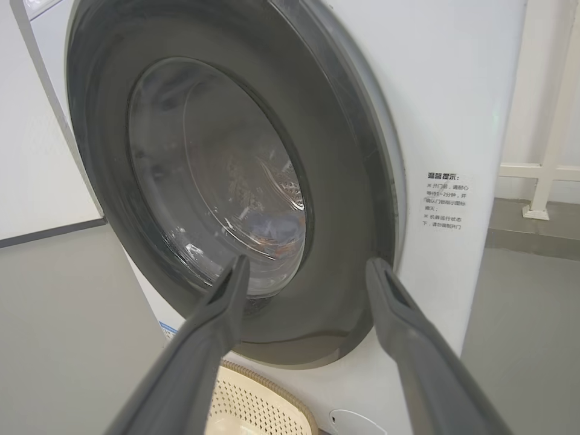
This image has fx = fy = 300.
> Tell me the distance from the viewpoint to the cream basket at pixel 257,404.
18.5 inches
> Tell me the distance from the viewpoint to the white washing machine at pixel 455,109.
7.6 inches
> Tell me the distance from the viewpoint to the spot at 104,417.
22.5 inches
